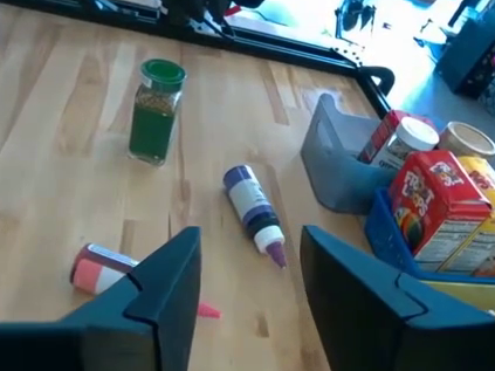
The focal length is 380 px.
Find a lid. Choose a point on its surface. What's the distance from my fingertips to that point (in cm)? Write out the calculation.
Where the fingertips would meet: at (258, 248), depth ≈ 10.9 cm
Lid: at (418, 135), depth ≈ 40.2 cm
Forward = object depth - fingertip depth = 40.2 - 10.9 = 29.3 cm
Right of the fingertips ≈ 19.9 cm
Down from the fingertips ≈ -7.0 cm
Distance = √(forward² + right² + down²) = √(29.3² + 19.9² + (-7.0)²) = 36.1 cm
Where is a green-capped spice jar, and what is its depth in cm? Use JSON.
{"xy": [163, 74], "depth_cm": 36.9}
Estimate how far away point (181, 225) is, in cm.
38.3
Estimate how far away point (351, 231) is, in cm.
44.0
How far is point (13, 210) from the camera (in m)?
0.344
